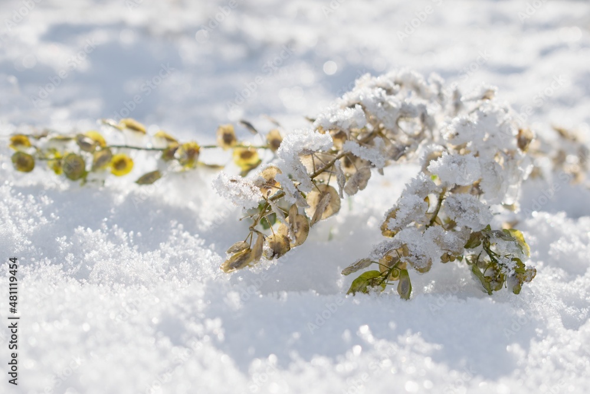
The true width of the dried seed pod at (322, 203) is 1.4 centimetres.
Edge to edge, the green leaf at (366, 282) spans 0.8 centimetres.
The green leaf at (366, 282) has a depth from the camera of 29.2 centimetres.
